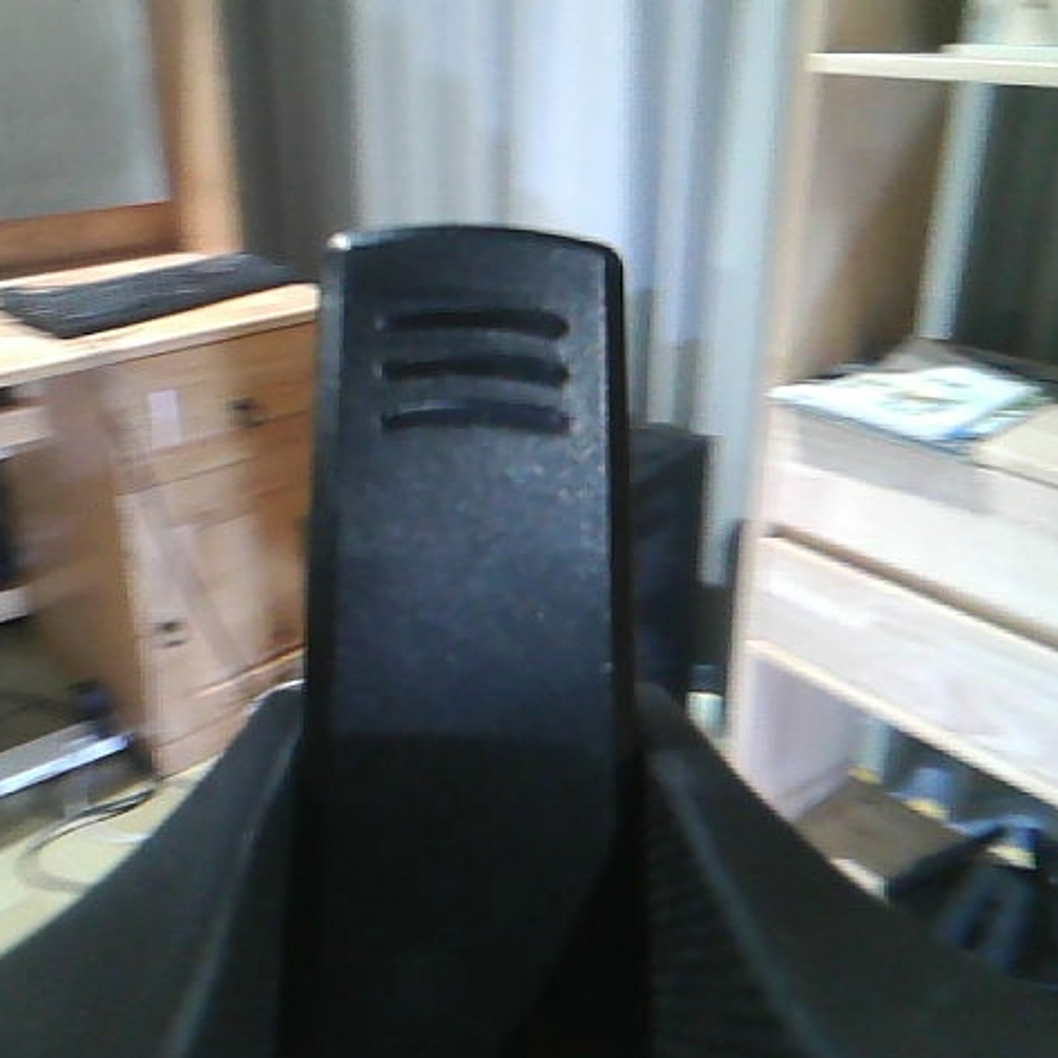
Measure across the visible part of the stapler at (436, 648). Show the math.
Physical span ≈ 3.2 cm
Opposite edges: (309, 648), (632, 648)
Apparent span = 632 - 309 = 323 px
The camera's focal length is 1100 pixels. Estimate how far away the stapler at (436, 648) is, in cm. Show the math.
Distance from the camera = focal length * physical span / apparent span = 1100 * 3.2 / 323 = 10.9 cm
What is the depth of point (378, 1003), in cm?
9.7
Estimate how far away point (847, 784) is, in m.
1.41
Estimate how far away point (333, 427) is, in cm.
11.8
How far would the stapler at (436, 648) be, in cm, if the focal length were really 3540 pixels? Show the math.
Distance from the camera = focal length * physical span / apparent span = 3540 * 3.2 / 323 = 35.1 cm
